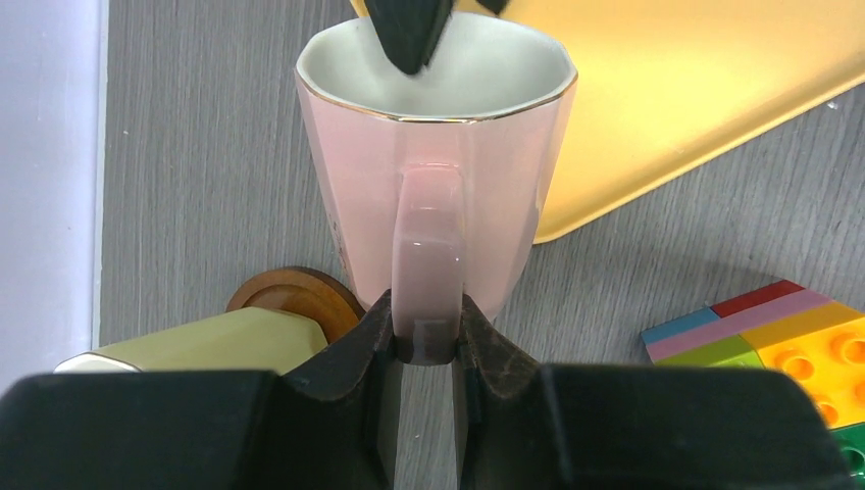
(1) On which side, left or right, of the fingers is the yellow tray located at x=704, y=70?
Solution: right
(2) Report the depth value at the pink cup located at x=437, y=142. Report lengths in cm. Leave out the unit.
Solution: 10.6
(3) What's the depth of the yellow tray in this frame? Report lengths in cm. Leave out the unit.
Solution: 18.7
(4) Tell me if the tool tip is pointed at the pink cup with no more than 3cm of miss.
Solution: nope
